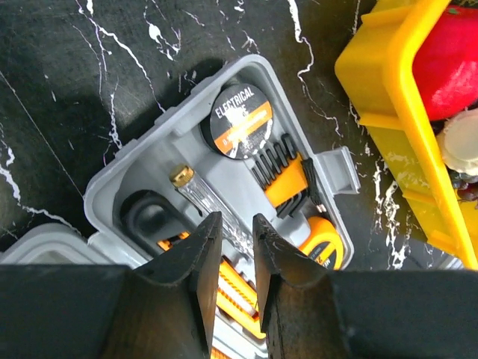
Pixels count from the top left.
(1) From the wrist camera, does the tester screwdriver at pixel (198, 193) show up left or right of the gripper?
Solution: Left.
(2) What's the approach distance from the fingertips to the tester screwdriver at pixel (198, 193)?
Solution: 0.02 m.
